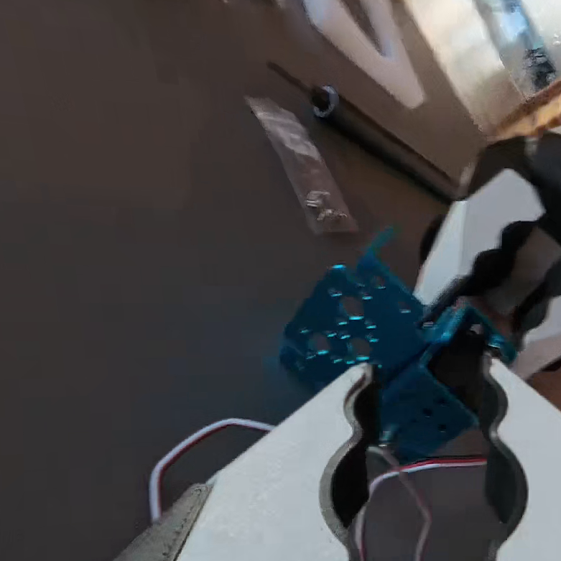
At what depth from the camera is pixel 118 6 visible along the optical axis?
0.251 meters

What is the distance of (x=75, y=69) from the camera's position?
21.5cm

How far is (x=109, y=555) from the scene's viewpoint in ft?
0.433

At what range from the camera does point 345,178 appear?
12.81 inches

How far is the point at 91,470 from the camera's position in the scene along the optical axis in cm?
14.1

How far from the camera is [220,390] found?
182mm

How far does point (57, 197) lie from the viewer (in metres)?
0.182

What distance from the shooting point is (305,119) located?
323 millimetres

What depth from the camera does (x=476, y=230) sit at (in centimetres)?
22.0
